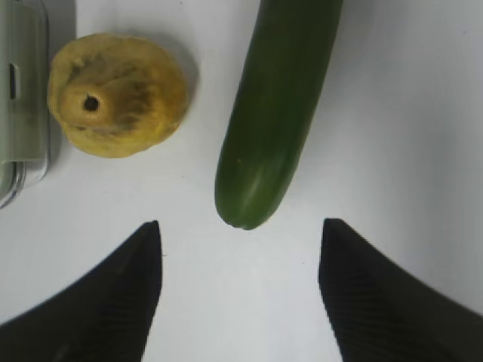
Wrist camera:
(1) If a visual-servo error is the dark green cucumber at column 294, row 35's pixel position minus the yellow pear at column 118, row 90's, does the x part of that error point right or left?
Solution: Right
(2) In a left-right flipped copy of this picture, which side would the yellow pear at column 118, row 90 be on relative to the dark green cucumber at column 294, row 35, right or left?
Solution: Right
